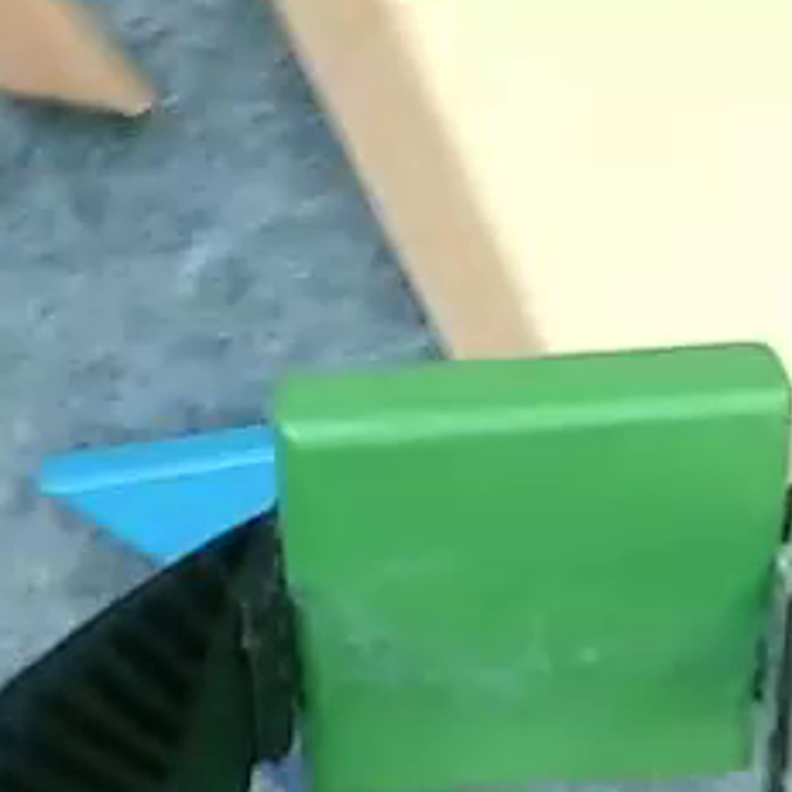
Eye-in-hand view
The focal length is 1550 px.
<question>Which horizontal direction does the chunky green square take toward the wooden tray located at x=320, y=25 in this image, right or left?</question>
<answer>left</answer>
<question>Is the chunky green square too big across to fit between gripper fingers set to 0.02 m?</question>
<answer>yes</answer>
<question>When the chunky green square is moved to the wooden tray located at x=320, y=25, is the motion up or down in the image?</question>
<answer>up</answer>
